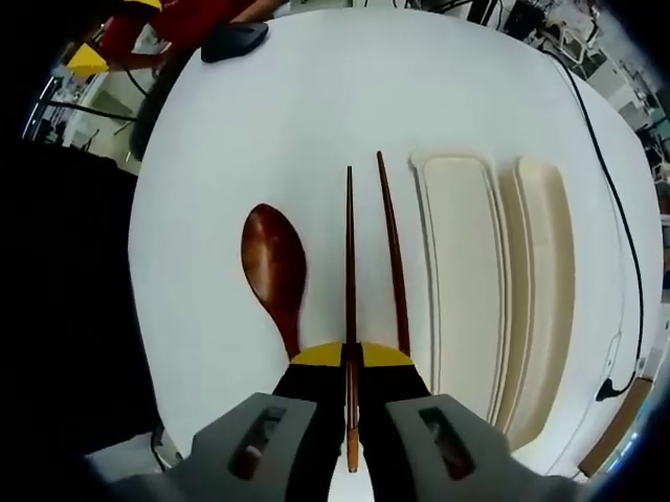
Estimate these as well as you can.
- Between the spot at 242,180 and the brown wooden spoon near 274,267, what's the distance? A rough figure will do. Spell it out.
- seven centimetres
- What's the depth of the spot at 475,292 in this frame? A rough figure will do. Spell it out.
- twelve centimetres
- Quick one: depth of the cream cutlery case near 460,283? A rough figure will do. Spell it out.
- twelve centimetres
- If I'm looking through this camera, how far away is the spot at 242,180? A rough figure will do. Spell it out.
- fourteen centimetres
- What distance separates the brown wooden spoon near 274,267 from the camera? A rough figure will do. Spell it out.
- twelve centimetres
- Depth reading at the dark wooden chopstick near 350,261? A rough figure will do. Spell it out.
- thirteen centimetres
